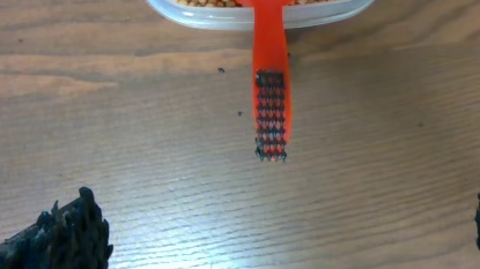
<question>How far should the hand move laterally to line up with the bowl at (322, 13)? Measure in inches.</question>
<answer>right by 1.0 inches</answer>
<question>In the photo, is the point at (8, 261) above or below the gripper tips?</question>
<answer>below</answer>
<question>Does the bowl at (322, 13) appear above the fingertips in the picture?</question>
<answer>yes</answer>
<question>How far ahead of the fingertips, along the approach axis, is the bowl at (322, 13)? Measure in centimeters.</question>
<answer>15.2 centimeters</answer>
